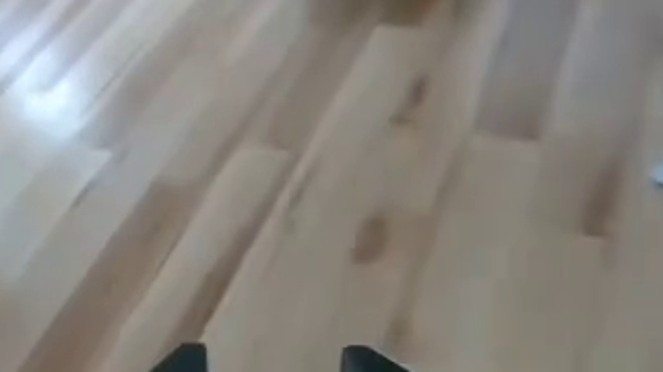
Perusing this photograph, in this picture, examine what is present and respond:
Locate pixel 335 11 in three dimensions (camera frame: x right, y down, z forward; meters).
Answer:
(0.001, -0.135, 0.549)

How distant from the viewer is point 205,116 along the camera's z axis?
474mm

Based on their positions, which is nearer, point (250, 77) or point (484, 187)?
point (484, 187)

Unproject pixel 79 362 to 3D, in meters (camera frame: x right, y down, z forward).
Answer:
(-0.135, 0.095, 0.339)

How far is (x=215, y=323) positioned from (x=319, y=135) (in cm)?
15.4

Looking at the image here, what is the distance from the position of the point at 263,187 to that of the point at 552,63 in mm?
209

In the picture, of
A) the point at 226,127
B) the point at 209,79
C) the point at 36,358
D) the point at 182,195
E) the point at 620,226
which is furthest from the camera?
the point at 209,79

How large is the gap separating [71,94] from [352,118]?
0.22 metres

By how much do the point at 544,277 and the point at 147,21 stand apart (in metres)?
0.39

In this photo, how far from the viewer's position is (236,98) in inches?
19.13

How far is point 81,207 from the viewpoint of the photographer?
0.42 meters

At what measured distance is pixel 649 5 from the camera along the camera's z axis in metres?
0.51

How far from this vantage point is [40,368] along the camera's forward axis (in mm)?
337

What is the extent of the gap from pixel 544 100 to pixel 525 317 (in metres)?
0.16

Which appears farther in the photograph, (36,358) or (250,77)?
(250,77)

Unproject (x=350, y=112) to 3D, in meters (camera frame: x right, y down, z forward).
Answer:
(0.011, -0.048, 0.462)

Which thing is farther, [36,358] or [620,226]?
[620,226]

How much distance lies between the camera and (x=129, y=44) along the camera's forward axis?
0.55 meters

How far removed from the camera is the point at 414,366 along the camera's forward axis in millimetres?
326

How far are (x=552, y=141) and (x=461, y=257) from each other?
4.05 inches

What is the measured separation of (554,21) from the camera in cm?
50.8

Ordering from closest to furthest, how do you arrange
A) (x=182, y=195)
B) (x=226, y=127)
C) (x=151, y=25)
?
(x=182, y=195), (x=226, y=127), (x=151, y=25)

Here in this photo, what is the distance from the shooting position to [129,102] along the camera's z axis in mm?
495
